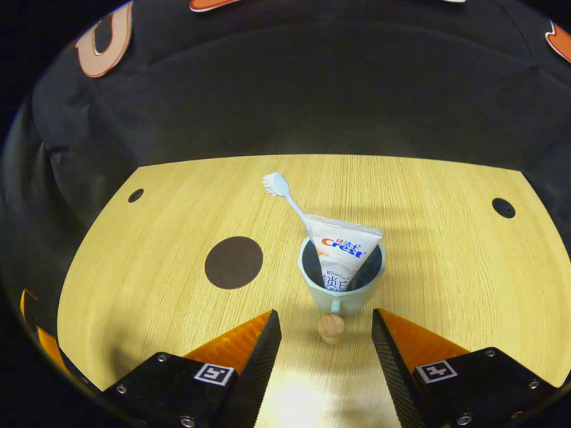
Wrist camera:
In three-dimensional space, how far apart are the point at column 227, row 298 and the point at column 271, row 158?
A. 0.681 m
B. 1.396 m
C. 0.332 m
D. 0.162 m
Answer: C
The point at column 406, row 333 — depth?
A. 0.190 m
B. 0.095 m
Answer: B
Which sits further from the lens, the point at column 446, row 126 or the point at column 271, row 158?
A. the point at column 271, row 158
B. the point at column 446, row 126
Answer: A
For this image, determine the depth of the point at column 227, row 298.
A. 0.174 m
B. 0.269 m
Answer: B
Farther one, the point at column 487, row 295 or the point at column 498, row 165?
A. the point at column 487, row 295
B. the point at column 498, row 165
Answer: B
